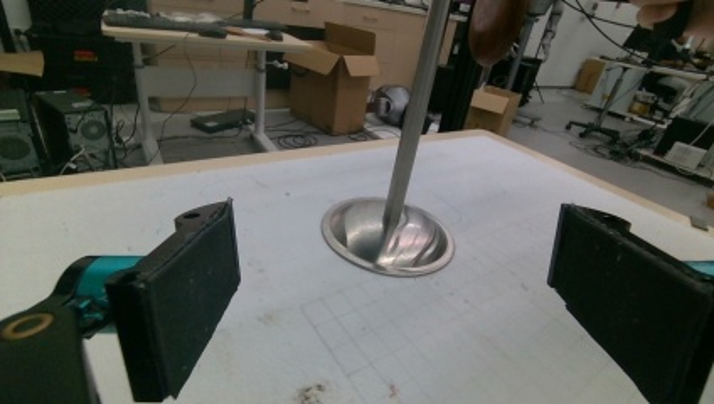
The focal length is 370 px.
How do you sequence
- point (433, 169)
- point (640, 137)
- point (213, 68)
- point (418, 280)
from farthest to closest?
point (640, 137) → point (213, 68) → point (433, 169) → point (418, 280)

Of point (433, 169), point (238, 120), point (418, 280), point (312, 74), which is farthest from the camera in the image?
point (312, 74)

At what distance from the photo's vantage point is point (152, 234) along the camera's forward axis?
13.96 inches

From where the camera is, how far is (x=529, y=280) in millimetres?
377

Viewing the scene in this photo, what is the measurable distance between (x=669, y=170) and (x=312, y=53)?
10.084 feet

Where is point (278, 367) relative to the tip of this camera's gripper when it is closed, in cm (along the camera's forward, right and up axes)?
(13.9, -6.4, -10.7)

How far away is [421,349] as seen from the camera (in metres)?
0.28

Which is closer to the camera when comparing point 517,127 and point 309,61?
point 309,61

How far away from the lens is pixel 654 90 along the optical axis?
12.203 feet

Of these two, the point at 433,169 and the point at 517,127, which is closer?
the point at 433,169

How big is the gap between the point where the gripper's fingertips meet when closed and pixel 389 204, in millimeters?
282

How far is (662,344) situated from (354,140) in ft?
8.07

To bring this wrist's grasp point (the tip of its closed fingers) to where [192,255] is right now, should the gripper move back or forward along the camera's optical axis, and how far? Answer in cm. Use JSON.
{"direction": "back", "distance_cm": 4.3}

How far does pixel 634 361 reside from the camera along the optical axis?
0.07 m

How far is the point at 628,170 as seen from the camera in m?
2.90

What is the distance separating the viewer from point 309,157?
56.5 cm

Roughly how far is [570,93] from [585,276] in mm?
5882

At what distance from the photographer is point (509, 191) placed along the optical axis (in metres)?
0.57

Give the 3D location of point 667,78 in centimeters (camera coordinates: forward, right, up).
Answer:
(362.9, 310.5, 124.1)

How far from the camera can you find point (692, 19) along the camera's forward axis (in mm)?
317

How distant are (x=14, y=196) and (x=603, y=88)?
16.358 feet

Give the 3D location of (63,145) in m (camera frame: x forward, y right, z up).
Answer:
(1.406, -1.141, 0.220)

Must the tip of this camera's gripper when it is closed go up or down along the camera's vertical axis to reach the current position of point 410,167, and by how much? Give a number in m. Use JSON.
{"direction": "up", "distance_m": 0.042}

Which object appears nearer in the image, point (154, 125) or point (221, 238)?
point (221, 238)

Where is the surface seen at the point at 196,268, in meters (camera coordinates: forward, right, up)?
(0.072, -0.032, -0.013)

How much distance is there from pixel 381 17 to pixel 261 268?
9.563 ft

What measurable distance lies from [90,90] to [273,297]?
2662mm
